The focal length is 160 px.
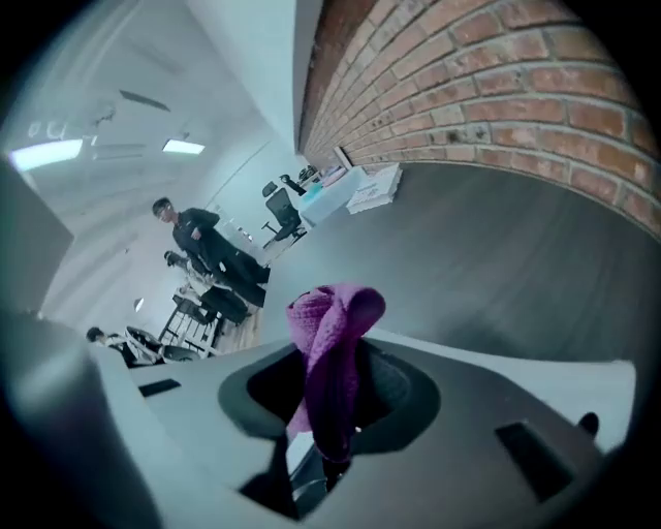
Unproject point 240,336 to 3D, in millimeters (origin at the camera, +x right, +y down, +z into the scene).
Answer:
(-1400, 1187, 2144)

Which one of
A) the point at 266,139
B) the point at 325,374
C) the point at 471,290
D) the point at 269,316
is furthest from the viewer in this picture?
the point at 266,139

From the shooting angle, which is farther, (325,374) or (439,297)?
(439,297)

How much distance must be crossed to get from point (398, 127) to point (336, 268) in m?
0.61

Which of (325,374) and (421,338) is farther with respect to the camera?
(421,338)

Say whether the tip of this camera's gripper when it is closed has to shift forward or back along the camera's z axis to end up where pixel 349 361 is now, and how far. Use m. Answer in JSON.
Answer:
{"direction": "back", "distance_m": 0.023}

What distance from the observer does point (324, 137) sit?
50.83 inches

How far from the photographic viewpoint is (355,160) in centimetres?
110.5

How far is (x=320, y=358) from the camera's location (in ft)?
0.25

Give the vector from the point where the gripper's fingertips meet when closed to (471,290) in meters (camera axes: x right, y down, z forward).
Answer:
(0.204, -0.012, 0.063)

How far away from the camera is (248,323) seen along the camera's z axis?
2248 mm

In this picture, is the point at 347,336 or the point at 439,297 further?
the point at 439,297

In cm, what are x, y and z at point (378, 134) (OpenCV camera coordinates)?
(24.6, -62.2, 62.3)

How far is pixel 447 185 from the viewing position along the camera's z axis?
1.096 ft

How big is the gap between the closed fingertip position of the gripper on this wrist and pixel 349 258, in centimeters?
30.4

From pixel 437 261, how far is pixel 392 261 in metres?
0.09

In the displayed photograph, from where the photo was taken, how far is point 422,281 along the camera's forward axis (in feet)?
0.76

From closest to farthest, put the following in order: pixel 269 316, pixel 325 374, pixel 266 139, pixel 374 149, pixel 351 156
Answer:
pixel 325 374
pixel 269 316
pixel 374 149
pixel 351 156
pixel 266 139

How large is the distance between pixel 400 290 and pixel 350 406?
0.21 metres

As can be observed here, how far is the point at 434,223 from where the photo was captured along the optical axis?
0.951 feet

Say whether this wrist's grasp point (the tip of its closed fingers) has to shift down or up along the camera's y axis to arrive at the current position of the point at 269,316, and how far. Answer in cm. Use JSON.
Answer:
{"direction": "down", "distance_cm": 12.0}

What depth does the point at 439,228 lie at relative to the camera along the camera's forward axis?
273 millimetres

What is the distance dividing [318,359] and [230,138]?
15.979 feet

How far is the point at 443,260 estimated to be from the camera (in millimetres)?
228

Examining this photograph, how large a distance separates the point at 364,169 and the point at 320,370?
4.305 ft

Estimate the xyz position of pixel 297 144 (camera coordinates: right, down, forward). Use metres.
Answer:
(-0.562, -2.165, 2.453)

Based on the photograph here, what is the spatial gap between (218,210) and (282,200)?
8.520ft
